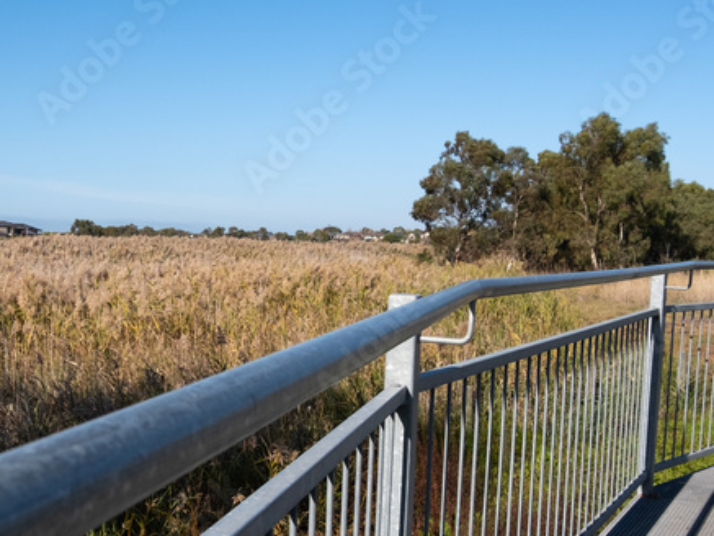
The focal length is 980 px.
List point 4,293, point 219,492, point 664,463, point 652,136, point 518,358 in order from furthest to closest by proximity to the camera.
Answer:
point 652,136 > point 4,293 > point 664,463 > point 219,492 > point 518,358

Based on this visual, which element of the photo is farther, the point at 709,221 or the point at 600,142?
the point at 709,221

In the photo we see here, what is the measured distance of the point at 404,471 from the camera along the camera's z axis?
2.73m

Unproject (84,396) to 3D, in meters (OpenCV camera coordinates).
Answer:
(-1.64, 0.77, 5.72)

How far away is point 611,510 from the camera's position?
555 centimetres

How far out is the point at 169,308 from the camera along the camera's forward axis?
988 cm

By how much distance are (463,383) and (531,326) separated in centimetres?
831

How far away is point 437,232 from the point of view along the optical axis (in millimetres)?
43608

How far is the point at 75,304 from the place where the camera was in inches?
385

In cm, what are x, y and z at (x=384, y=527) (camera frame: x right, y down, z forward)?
(8, 72, 272)

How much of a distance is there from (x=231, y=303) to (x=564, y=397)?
6334 millimetres

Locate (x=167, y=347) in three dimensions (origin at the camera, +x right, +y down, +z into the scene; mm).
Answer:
(-1514, 631, 7706)

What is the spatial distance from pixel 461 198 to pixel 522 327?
109ft

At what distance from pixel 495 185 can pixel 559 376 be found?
1576 inches

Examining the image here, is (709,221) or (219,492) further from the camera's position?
(709,221)

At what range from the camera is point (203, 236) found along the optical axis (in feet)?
153

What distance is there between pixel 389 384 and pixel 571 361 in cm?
211

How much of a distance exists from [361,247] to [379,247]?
90 cm

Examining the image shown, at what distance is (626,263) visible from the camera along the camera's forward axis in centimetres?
4834

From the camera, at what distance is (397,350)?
2.75 m

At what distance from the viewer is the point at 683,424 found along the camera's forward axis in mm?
6641

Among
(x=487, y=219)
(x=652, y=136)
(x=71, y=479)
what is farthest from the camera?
(x=652, y=136)

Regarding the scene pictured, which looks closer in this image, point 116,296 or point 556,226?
point 116,296
